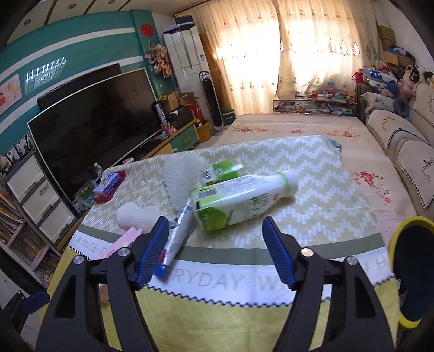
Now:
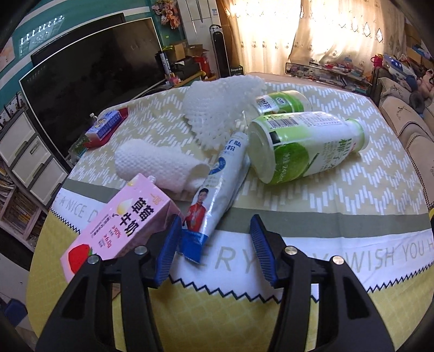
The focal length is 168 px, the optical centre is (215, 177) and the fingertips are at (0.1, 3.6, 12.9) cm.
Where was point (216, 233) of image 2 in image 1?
[174, 261]
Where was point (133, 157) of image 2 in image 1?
[127, 216]
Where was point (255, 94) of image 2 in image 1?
[200, 169]
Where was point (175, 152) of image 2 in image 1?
[152, 214]
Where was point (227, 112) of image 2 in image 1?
[187, 181]
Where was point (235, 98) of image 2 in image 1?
[190, 171]
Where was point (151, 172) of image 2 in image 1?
[138, 226]
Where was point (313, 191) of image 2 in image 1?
[239, 233]
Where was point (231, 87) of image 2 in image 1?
[188, 163]
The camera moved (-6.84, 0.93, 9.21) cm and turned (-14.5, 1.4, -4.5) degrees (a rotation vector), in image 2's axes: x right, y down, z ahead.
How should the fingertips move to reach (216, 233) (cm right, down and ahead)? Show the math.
Same point in image 1: (174, 261)
Lens distortion: too large to triangulate
Depth by eye ≈ 13.2 cm
Right of the camera ≈ 0.1 cm
Down from the camera ≈ 4.6 cm
From the fingertips = (right, down, depth) - fingertips = (0.1, 4.6, 13.2) - (0.1, 3.6, 12.9) = (0.0, 1.0, 0.3) cm
Would closing now pinch that exact spot? yes
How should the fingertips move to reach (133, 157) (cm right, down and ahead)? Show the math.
Same point in image 1: (127, 216)
Lens distortion: too large to triangulate
Depth by eye ≈ 14.7 cm
Right of the camera ≈ -7.9 cm
Down from the camera ≈ -2.0 cm
From the fingertips = (right, down, depth) - fingertips = (-7.9, -2.0, 14.7) - (0.1, 3.6, 12.9) = (-8.0, -5.6, 1.8) cm
Would closing now pinch that exact spot? no
